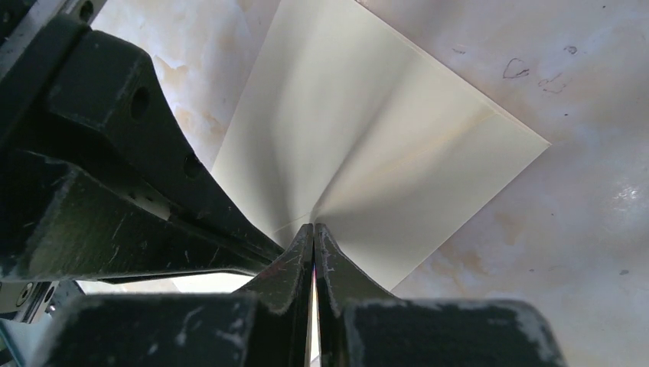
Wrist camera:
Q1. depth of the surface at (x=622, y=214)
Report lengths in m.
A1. Maybe 0.093 m.

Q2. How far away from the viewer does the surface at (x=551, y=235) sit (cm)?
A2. Depth: 10.4 cm.

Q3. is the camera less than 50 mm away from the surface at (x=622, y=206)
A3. No

